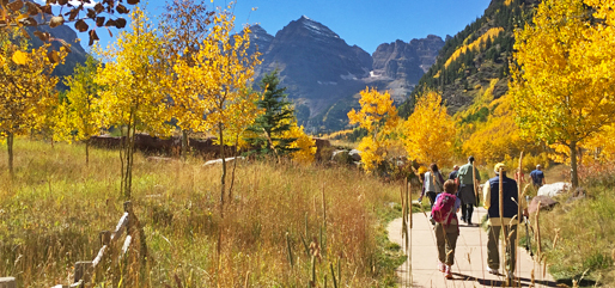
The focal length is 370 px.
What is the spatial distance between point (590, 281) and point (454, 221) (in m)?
2.07

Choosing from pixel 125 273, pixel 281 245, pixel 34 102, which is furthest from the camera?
pixel 34 102

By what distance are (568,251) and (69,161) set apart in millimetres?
14509

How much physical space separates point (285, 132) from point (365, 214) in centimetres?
1539

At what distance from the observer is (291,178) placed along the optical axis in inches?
351

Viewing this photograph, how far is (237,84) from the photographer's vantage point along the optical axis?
7349 millimetres

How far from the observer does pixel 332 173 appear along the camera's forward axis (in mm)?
10088

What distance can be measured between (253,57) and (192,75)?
125 cm

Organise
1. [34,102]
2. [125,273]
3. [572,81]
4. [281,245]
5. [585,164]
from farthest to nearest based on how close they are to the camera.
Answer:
[585,164] > [572,81] > [34,102] > [281,245] > [125,273]

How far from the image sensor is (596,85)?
8.61 metres

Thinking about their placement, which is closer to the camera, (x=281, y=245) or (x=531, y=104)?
(x=281, y=245)

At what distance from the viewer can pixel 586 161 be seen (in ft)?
53.3

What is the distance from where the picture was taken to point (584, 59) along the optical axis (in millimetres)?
8327

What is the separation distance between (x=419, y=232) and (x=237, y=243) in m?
5.48

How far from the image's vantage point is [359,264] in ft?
14.0

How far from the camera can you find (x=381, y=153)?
21.0 meters

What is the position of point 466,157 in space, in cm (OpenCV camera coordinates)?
(1798, 151, 4095)

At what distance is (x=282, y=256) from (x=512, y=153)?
1650 inches

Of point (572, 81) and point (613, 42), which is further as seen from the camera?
point (572, 81)

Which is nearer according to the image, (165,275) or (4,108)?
(165,275)

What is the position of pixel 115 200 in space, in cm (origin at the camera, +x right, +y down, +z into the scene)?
(-385, 113, 739)

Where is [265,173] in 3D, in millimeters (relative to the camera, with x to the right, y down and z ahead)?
(-1066, 755, 9179)

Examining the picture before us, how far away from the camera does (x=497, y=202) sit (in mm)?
5190
